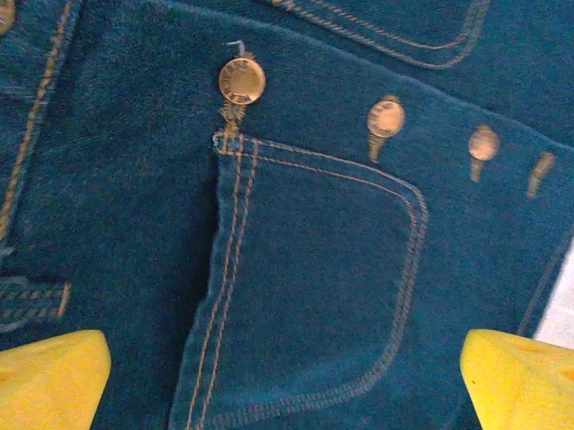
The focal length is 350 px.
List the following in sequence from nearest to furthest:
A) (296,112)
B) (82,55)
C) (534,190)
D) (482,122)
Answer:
(82,55) < (296,112) < (482,122) < (534,190)

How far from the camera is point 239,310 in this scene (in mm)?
154

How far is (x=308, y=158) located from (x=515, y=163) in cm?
16.5

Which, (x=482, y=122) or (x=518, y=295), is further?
(x=518, y=295)

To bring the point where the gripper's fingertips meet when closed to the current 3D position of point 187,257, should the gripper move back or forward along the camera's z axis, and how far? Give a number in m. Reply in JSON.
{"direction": "forward", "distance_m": 0.049}

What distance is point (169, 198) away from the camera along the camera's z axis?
0.432ft

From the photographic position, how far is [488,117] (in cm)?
21.1

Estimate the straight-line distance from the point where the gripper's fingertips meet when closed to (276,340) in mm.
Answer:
76

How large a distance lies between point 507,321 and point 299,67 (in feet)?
0.859

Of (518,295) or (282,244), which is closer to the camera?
(282,244)

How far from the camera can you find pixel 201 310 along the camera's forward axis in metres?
0.147

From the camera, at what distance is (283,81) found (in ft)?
0.469

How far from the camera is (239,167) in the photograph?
143 mm

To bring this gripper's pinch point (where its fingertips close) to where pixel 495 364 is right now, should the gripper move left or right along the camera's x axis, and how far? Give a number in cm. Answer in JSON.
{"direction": "right", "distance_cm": 4.8}

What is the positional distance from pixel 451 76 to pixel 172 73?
149 millimetres

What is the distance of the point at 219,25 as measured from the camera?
0.417ft

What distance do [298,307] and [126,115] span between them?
11.0 cm

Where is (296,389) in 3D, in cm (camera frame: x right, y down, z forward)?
(0.7, 8.8, 17.8)

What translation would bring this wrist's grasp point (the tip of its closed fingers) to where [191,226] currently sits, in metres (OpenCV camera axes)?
(-0.037, -0.031, 0.047)

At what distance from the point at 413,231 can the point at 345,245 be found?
4.9 centimetres

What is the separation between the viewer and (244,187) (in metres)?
0.146

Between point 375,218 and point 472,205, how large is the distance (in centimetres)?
8.3

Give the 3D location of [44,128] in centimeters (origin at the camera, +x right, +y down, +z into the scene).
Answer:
(-7.5, -2.8, 10.9)

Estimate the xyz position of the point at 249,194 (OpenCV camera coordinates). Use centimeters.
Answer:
(-1.3, -0.9, 14.7)

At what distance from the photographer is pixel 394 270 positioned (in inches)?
7.73

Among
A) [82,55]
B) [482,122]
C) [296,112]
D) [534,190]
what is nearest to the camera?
[82,55]
